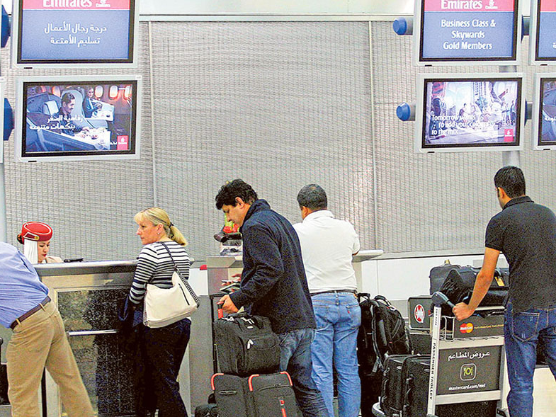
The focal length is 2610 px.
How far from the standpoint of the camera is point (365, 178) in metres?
22.0

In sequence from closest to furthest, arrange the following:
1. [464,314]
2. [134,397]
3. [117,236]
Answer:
1. [464,314]
2. [134,397]
3. [117,236]

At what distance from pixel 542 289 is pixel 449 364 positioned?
107 centimetres

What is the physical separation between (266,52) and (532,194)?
3.08 meters

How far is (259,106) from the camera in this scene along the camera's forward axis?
846 inches

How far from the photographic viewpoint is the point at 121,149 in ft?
52.7

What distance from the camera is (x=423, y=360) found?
14.2m

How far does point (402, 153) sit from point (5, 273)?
848 cm

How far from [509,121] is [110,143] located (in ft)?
9.44

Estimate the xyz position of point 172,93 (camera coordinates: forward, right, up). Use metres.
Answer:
(21.05, -0.85, 0.93)

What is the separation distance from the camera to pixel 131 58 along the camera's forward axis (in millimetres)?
15870

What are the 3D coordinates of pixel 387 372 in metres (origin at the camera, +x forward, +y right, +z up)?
(14.85, 0.62, -0.93)

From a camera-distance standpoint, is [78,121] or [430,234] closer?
[78,121]

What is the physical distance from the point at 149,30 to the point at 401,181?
8.92 ft

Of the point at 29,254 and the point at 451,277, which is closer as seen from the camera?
the point at 451,277

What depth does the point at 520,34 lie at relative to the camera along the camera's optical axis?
17.4m

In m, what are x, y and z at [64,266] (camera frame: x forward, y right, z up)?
(15.52, -1.27, -0.34)

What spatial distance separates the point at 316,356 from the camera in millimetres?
15404

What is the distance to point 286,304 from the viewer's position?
13.1 meters

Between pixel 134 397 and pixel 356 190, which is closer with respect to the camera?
pixel 134 397

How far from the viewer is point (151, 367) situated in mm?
15543

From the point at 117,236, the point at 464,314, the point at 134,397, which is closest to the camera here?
the point at 464,314

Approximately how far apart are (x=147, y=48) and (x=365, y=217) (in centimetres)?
247
